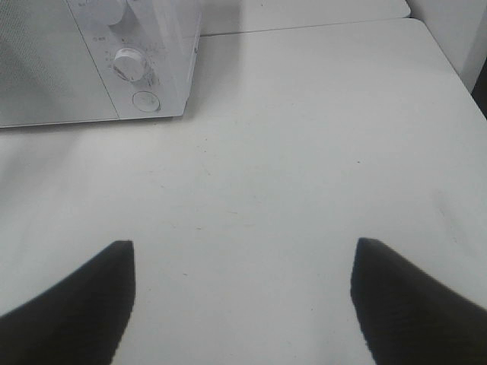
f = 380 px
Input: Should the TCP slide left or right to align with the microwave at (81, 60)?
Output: The microwave at (81, 60)? left.
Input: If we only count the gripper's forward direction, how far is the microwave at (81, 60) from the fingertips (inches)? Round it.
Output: 15 in ahead.
